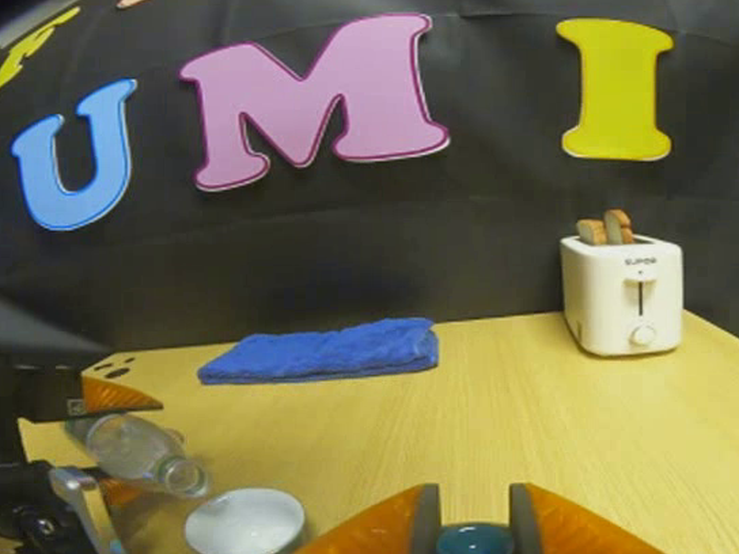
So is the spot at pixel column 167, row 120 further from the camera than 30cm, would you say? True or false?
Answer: true
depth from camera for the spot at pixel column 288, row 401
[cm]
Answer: I'd estimate 54.7cm.
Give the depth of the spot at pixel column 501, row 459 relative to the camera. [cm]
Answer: Roughly 33.1cm.
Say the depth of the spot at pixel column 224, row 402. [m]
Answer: Approximately 0.579m.
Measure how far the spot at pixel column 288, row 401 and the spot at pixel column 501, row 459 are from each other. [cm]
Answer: Best guess: 31.0cm.
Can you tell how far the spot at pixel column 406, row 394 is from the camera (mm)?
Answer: Approximately 507mm.
